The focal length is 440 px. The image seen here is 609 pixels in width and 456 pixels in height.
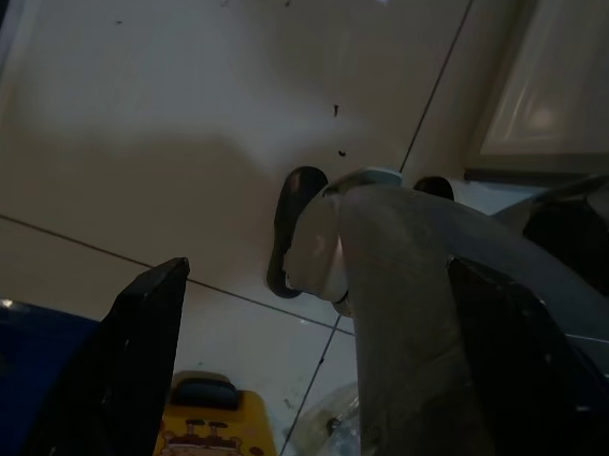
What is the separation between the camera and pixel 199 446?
1.705 feet

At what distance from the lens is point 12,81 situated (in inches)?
20.95

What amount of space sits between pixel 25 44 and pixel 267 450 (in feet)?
1.937

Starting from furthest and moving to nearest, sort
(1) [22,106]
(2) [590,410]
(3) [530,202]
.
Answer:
(1) [22,106]
(3) [530,202]
(2) [590,410]

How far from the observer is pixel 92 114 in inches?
21.92

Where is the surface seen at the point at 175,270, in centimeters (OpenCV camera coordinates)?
(-3.1, 1.0, 10.5)

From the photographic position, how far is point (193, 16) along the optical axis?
562 mm

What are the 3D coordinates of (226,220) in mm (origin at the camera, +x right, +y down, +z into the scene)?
(-109, -11, 608)

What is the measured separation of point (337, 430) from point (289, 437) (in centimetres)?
7.6

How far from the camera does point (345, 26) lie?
600 mm

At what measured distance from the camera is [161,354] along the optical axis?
0.091 meters

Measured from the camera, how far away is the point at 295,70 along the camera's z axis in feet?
1.955

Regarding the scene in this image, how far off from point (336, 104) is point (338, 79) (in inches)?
1.32

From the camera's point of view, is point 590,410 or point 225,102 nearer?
point 590,410

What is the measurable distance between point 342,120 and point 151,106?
0.258 meters

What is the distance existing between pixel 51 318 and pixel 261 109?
406 millimetres

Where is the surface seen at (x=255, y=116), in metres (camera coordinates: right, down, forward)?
(-0.067, -0.152, 0.594)

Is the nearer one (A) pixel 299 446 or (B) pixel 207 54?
(B) pixel 207 54

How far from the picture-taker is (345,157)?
2.051ft

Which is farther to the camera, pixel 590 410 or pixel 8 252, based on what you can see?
pixel 8 252

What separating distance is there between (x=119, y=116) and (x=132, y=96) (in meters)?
0.031

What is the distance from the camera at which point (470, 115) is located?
646mm

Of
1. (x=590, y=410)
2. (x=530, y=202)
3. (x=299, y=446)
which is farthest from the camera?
(x=299, y=446)
